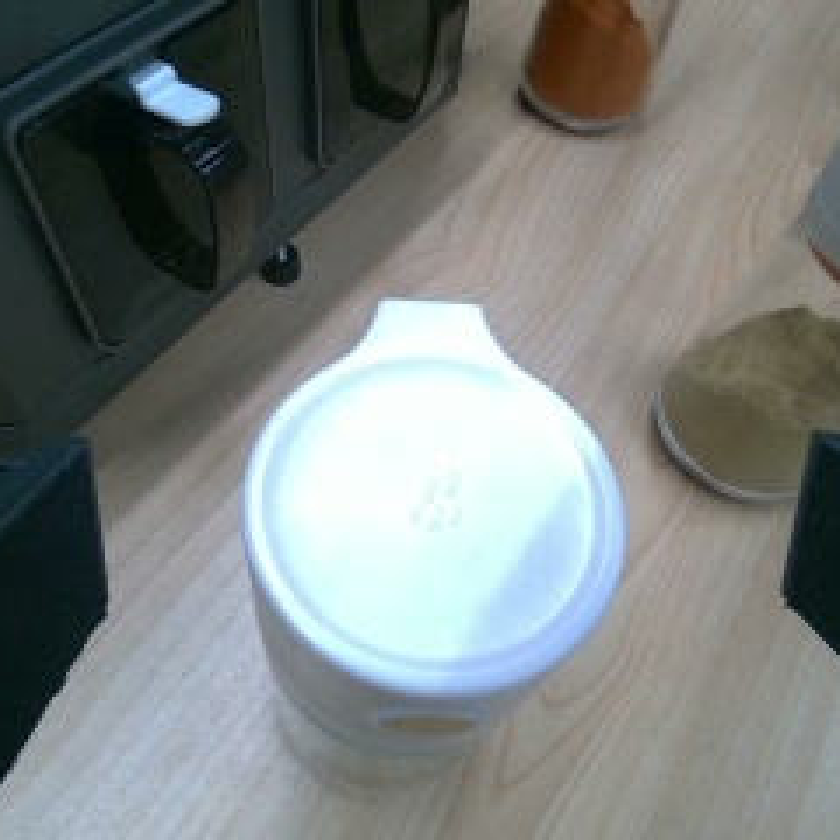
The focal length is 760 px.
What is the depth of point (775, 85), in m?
0.460
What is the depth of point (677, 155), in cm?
42.1
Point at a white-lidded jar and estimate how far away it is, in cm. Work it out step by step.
Pixel: (428, 561)
Endpoints: (278, 410), (534, 684)
Size in the image = sqrt((534 - 278)^2 + (684 - 410)^2) = 375 px
Physical size ≈ 6.7 cm
Depth = focal length * physical size / size in the image = 760 * 6.7 / 375 = 13.6 cm
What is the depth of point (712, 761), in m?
0.252
